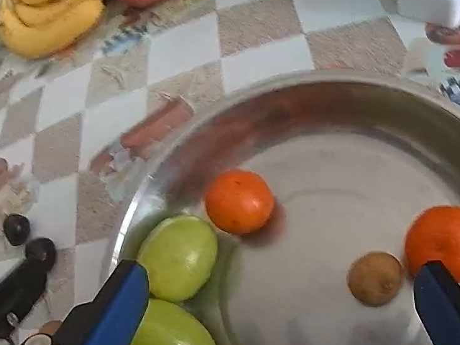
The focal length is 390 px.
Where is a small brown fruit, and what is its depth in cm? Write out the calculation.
Position in the image: (376, 275)
Edge pixels: (355, 298), (395, 258)
Size in pixels = sqrt((395 - 355)**2 + (298 - 258)**2) = 57 px
True size ~ 2.7 cm
Depth = focal length * true size / size in pixels = 390 * 2.7 / 57 = 18.5 cm
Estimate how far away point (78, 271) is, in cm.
24.2
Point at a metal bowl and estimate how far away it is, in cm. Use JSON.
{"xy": [355, 153], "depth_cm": 22.3}
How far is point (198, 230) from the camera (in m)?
0.20
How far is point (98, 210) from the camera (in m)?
0.26
